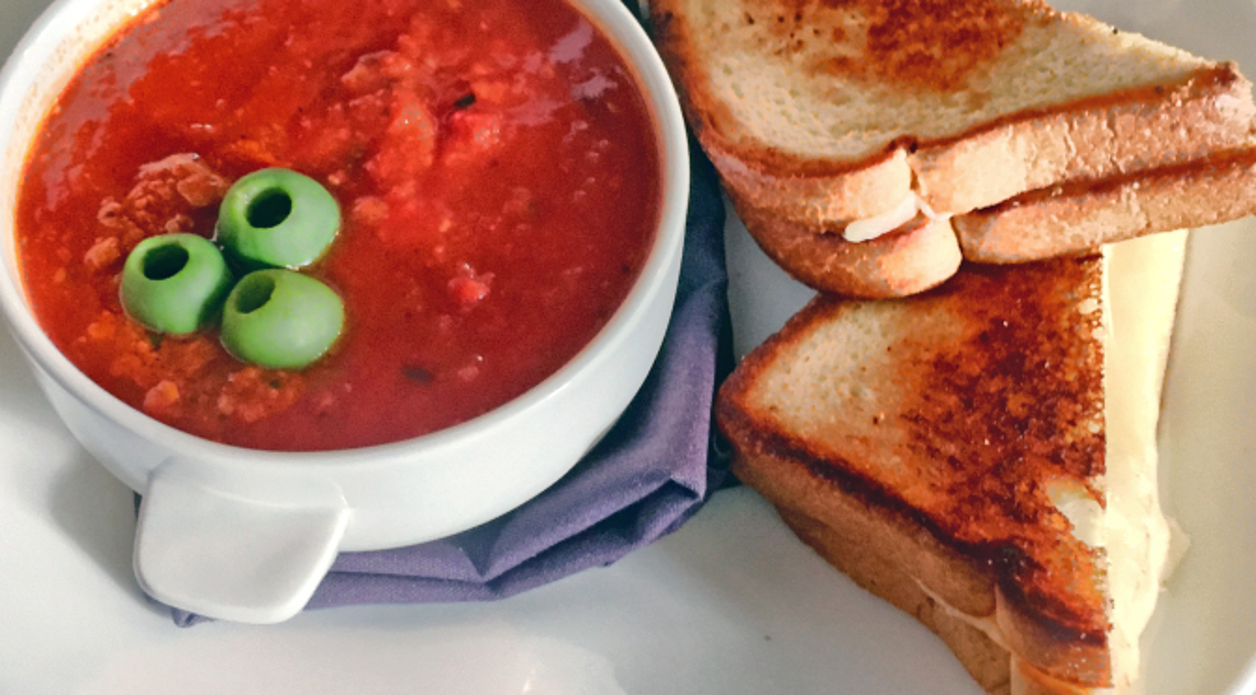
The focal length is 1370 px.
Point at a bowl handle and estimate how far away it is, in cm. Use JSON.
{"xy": [232, 548], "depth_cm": 23.6}
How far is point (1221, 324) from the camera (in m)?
0.29
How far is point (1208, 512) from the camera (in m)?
0.28
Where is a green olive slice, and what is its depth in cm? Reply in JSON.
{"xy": [277, 219], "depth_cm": 25.3}
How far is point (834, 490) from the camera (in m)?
0.29
